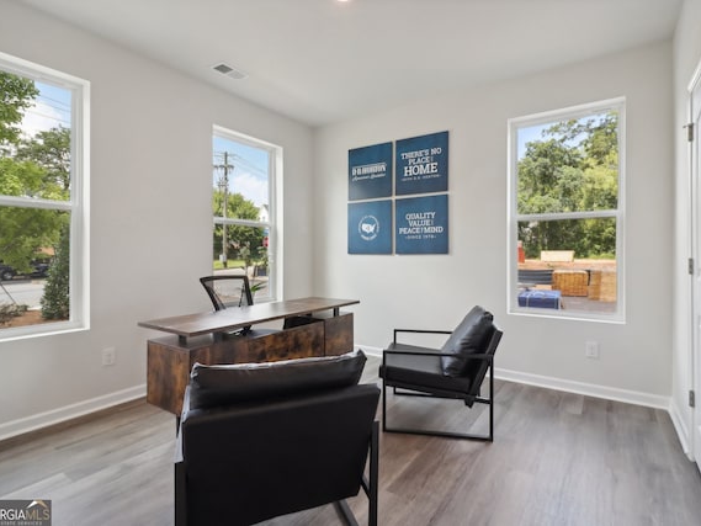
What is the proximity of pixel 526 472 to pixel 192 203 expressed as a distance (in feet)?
11.2

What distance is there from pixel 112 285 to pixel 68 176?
0.87 meters

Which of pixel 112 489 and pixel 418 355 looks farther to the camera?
pixel 418 355

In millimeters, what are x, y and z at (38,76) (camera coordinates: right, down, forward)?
(-2210, -1324, 2812)

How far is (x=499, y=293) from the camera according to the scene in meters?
3.60

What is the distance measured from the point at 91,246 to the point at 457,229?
3.20 meters

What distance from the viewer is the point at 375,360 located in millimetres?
4269

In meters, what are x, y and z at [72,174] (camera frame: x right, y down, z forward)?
(-2.11, -0.67, 2.99)

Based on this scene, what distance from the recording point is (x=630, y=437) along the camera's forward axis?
2.42 meters

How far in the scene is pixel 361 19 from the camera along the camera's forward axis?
270cm

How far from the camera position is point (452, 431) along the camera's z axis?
2.56 metres

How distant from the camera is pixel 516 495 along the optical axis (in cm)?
187

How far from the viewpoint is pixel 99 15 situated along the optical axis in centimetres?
275

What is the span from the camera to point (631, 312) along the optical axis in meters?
3.00

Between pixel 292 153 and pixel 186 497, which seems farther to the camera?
pixel 292 153

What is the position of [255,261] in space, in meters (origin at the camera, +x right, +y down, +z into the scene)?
(-1.09, -0.02, 4.45)

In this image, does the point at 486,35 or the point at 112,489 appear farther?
the point at 486,35

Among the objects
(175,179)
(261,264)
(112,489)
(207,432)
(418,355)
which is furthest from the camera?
(261,264)

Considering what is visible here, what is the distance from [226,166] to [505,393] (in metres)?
3.53

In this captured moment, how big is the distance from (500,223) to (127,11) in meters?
3.40

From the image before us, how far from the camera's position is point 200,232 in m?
3.75

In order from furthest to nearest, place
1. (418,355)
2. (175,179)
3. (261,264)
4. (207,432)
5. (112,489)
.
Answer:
(261,264) → (175,179) → (418,355) → (112,489) → (207,432)

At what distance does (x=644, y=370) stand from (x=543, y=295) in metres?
0.94
